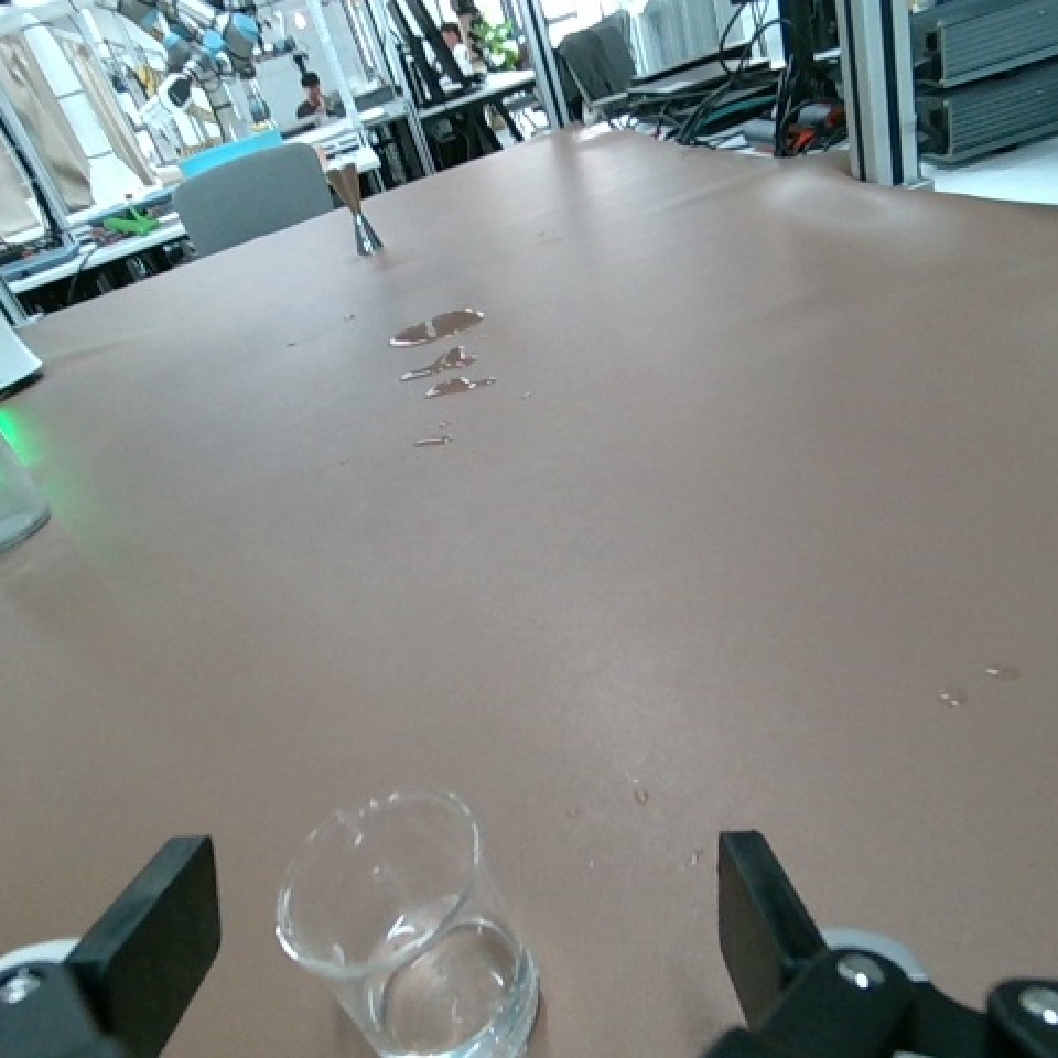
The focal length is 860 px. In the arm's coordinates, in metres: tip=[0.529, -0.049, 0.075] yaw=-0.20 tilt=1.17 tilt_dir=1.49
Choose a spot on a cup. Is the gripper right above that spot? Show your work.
Cup: pixel (406, 922)
Where the gripper would land: below the picture
Offset right in the picture ≈ -0.050 m
Offset up in the picture ≈ 0.048 m
Picture right, in the arm's axes = (cos(yaw), sin(yaw)) = (cos(-0.20), sin(-0.20)) = (0.980, -0.199)
Picture up, in the arm's axes = (-sin(yaw), cos(yaw)) = (0.199, 0.980)
Move = offset right × picture right + offset up × picture up = -0.050 × (0.980, -0.199) + 0.048 × (0.199, 0.980) = (-0.039, 0.057) m
Goal = tip + move = (0.529, -0.049) + (-0.039, 0.057) = (0.490, 0.008) m
Length of the move = √((-0.039)² + 0.057²) = 0.069 m
Lined up (within 0.02 m)? 0.069 ≥ 0.02, so no
